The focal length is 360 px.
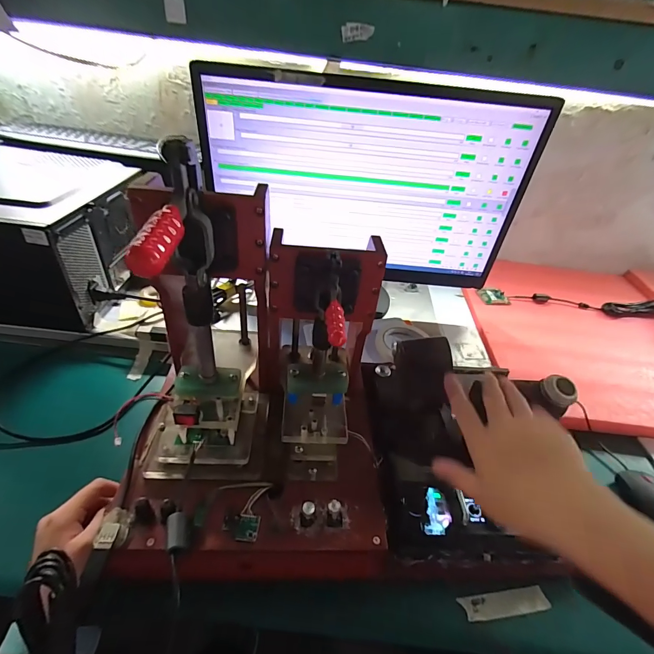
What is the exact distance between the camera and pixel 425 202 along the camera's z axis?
0.58 meters

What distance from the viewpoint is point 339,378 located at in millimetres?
367

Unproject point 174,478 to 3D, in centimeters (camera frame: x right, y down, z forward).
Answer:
(-15.3, 15.1, 35.7)

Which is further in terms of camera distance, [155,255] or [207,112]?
[207,112]

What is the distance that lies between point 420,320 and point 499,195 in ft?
0.83

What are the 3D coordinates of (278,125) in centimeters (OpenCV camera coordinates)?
(-7.0, -29.1, 51.7)

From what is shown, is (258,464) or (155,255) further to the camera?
(258,464)

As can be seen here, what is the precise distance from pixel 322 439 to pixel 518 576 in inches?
9.97

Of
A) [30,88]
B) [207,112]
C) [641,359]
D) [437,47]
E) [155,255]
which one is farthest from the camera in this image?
[30,88]

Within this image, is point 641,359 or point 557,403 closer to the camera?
point 557,403

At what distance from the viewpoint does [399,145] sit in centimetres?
52.7

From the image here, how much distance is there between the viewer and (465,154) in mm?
527

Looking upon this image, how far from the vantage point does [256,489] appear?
0.35m

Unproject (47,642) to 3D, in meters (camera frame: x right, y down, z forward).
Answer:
(-0.193, 0.218, 0.247)

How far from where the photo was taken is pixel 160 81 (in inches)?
28.03

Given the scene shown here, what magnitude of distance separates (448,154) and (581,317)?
1.454 ft

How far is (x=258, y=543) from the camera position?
1.025 feet

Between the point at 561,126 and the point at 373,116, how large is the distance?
46.7 centimetres

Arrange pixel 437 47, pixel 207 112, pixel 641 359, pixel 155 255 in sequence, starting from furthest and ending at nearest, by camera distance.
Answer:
1. pixel 641 359
2. pixel 207 112
3. pixel 437 47
4. pixel 155 255

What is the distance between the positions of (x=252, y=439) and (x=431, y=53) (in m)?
0.43

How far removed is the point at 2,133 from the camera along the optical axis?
2.254 ft

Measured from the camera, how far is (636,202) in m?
0.77

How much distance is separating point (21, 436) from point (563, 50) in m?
0.73
